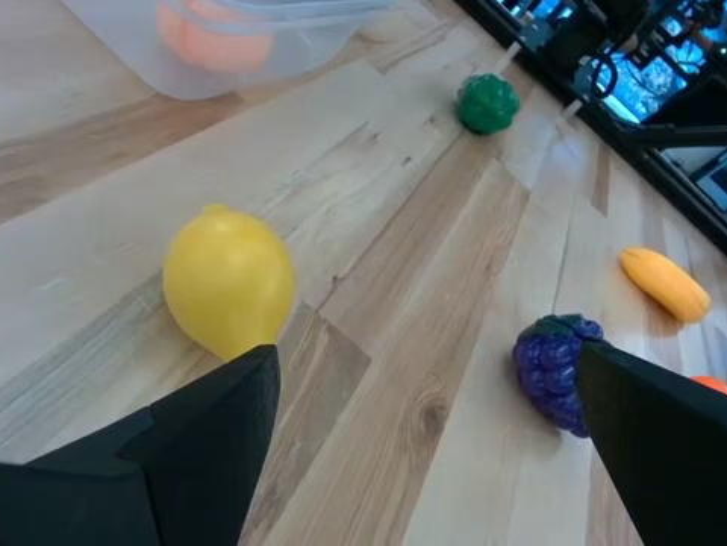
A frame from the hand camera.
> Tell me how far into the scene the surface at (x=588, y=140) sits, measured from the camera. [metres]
0.604
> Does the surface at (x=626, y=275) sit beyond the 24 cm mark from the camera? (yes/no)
yes
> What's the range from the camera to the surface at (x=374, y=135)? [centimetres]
32.7
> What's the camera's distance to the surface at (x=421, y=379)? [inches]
8.9
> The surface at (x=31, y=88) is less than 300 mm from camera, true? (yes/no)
yes
